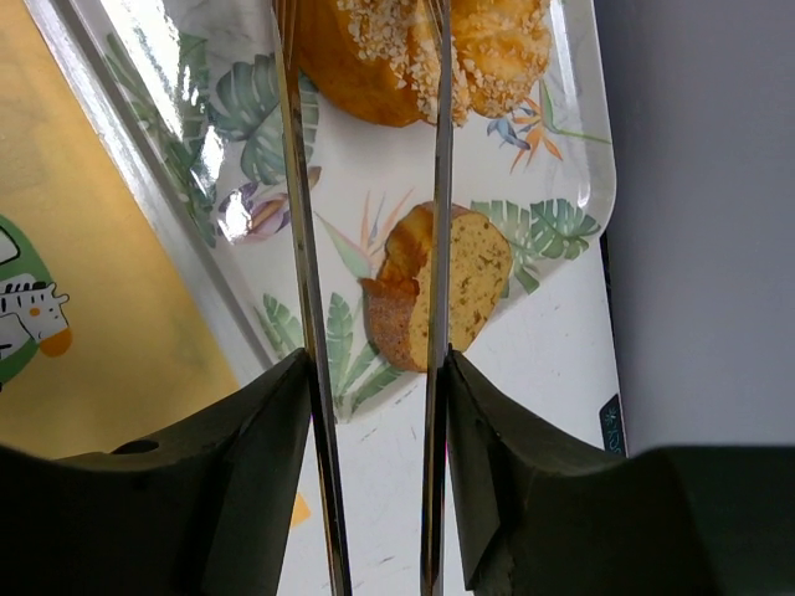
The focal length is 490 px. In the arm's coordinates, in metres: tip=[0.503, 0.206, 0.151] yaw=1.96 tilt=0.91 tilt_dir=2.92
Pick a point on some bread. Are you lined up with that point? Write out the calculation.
Bread: pixel (399, 294)
Where the gripper would land if lowered vertically: (238, 298)
Error right in the picture ≈ 0.084 m
Error up in the picture ≈ -0.002 m
Picture right, in the arm's axes = (cos(yaw), sin(yaw)) = (cos(1.96), sin(1.96)) = (-0.379, 0.925)
Picture up, in the arm's axes = (-sin(yaw), cos(yaw)) = (-0.925, -0.379)
Move = error right * picture right + error up * picture up = 0.084 * (-0.379, 0.925) + (-0.002) * (-0.925, -0.379) = (-0.030, 0.078) m
New position = tip + move = (0.503, 0.206) + (-0.030, 0.078) = (0.473, 0.284) m
Distance to move = sqrt((-0.030)^2 + 0.078^2) = 0.084 m
Lined up (within 0.02 m)? 0.084 >= 0.02, so no
